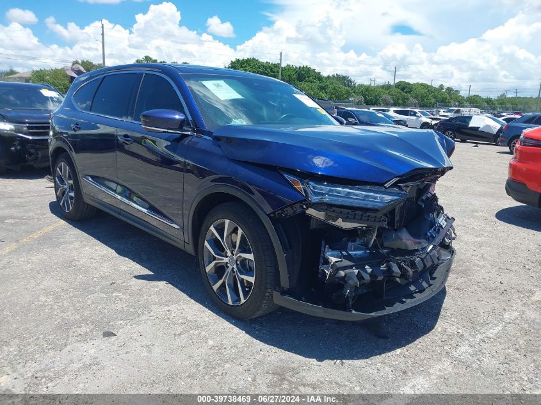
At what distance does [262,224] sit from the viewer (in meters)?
2.81

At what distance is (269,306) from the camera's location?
9.52ft

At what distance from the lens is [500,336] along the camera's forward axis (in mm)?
3072

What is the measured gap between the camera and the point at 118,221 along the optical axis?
18.2 feet

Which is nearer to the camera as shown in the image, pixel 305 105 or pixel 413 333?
pixel 413 333

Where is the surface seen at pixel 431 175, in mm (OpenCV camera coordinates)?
(1106, -185, 2941)

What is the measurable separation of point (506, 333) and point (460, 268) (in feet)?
3.95

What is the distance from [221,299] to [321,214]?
3.74 ft

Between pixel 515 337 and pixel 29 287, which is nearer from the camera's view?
pixel 515 337

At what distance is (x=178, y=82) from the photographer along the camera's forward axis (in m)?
3.66

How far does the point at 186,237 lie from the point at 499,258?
3.32 meters

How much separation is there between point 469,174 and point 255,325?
882cm

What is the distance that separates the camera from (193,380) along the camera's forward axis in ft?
8.18

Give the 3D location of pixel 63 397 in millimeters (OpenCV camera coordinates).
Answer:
(-1129, 1060, 2326)

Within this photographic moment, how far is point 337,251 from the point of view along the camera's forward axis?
2615mm

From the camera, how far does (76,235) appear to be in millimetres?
5000

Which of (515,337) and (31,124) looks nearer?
(515,337)

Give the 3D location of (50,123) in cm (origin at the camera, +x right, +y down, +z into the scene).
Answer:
(-286, -103, 557)

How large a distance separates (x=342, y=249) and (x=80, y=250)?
3091mm

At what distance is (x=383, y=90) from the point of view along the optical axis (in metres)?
79.7

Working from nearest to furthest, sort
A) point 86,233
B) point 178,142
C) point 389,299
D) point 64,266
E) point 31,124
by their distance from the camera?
point 389,299 → point 178,142 → point 64,266 → point 86,233 → point 31,124

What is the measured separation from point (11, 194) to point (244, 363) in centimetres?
599

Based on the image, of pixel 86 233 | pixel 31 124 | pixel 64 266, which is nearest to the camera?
pixel 64 266
